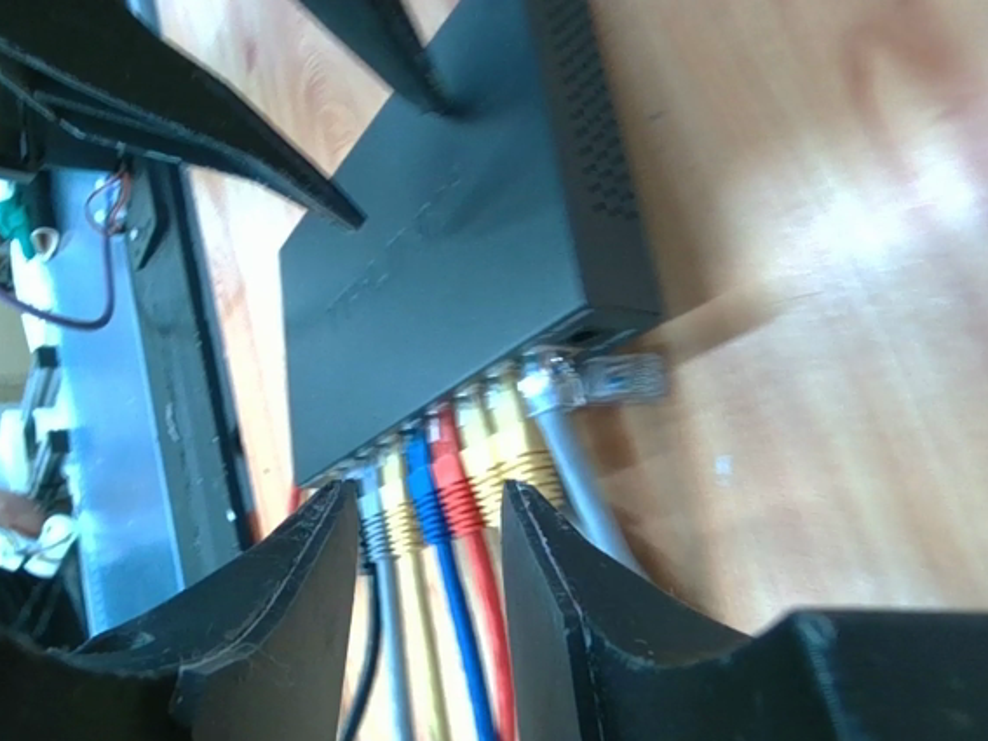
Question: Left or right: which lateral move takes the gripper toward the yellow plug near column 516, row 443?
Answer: right

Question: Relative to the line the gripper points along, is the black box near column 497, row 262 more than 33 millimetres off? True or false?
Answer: false

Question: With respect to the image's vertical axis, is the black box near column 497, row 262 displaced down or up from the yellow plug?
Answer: up

